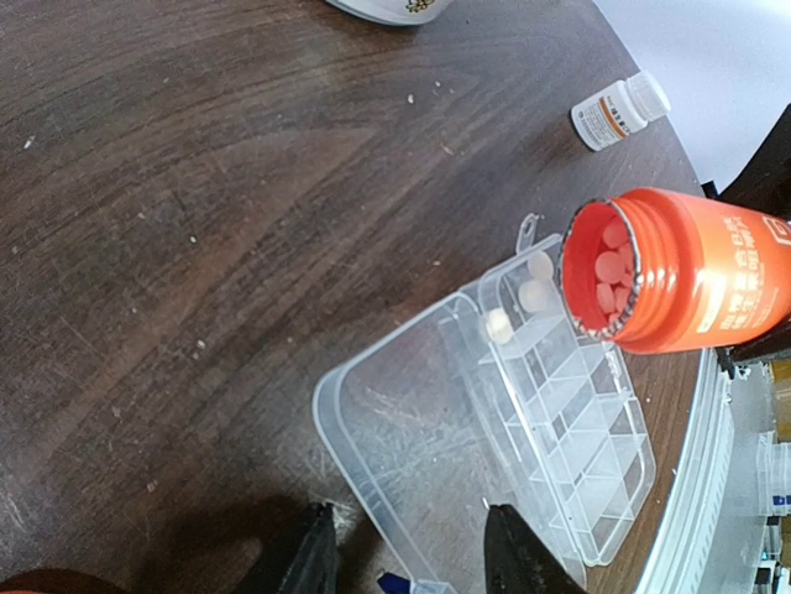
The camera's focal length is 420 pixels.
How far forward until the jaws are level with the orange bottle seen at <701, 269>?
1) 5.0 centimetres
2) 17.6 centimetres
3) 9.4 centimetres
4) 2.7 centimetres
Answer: 4
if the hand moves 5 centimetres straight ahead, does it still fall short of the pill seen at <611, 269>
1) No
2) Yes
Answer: 1
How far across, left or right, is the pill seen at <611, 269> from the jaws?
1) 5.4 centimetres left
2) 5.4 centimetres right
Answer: 2
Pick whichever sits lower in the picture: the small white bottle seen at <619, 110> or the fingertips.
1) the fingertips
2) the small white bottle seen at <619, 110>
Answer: 1
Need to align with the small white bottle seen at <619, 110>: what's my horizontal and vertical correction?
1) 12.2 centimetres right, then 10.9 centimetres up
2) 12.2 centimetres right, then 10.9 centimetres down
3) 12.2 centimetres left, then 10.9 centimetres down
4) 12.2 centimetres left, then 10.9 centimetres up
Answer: 1
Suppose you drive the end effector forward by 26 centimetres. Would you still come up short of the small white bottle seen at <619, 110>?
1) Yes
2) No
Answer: 2
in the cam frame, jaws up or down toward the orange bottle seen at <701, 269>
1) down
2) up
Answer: 2
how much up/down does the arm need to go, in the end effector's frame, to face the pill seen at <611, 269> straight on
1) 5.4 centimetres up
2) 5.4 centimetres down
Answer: 1
